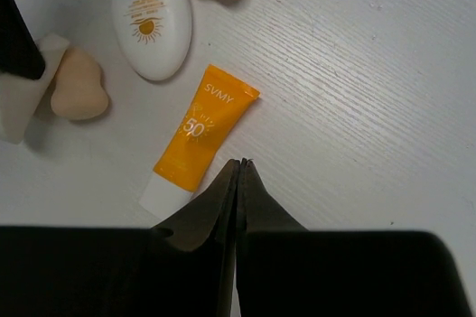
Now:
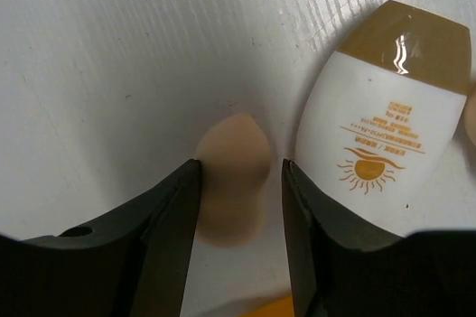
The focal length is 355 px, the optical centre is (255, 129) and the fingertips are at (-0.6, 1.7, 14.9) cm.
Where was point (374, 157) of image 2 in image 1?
[145, 20]
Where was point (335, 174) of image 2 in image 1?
[134, 40]
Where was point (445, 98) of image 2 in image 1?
out of view
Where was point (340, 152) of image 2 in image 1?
[129, 28]
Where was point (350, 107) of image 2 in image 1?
[121, 6]
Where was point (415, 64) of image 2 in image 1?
out of view
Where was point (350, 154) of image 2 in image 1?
[134, 26]
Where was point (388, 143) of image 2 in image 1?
[146, 9]
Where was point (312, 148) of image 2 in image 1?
[119, 36]
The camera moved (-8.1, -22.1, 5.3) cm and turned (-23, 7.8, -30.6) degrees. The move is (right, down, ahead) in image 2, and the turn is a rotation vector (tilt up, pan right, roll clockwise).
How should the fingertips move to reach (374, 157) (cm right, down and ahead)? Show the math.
In image 1: (145, 20)
Lens distortion: small
Without the rotation = (145, 20) rotated by (23, -7.8, 30.6) degrees = (194, -251)
Parallax in y = -251 − 157 = -408 px
Pixels from centre = -251 − 129 = -380 px
Depth = (focal length × move down − pixels from centre × move ahead) ÷ parallax = (355 × (-22.1) − (-380) × 5.3) ÷ (-408) = (-7845.5 − (-2014)) ÷ (-408) = -5831.5 ÷ (-408) = 14.3 cm
Right of the camera = (x − centre x) × depth ÷ focal length = (374 − 255) × 14.3 ÷ 355 = 4.8 cm
Down from the camera = (y − centre y) × depth ÷ focal length = (157 − 129) × 14.3 ÷ 355 = 1.1 cm
Offset = (right, down, depth) − fingertips = (4.8, 1.1, 14.3) − (-0.6, 1.7, 14.9) = (5.4, -0.6, -0.6) cm
Between the fingers? no
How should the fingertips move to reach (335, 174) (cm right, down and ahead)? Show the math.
In image 1: (134, 40)
Lens distortion: small
Without the rotation = (134, 40) rotated by (23, -7.8, 30.6) degrees = (168, -231)
Parallax in y = -231 − 174 = -405 px
Pixels from centre = -231 − 129 = -360 px
Depth = (focal length × move down − pixels from centre × move ahead) ÷ parallax = (355 × (-22.1) − (-360) × 5.3) ÷ (-405) = (-7845.5 − (-1908)) ÷ (-405) = -5937.5 ÷ (-405) = 14.7 cm
Right of the camera = (x − centre x) × depth ÷ focal length = (335 − 255) × 14.7 ÷ 355 = 3.3 cm
Down from the camera = (y − centre y) × depth ÷ focal length = (174 − 129) × 14.7 ÷ 355 = 1.9 cm
Offset = (right, down, depth) − fingertips = (3.3, 1.9, 14.7) − (-0.6, 1.7, 14.9) = (3.9, 0.2, -0.2) cm
Between the fingers? maybe
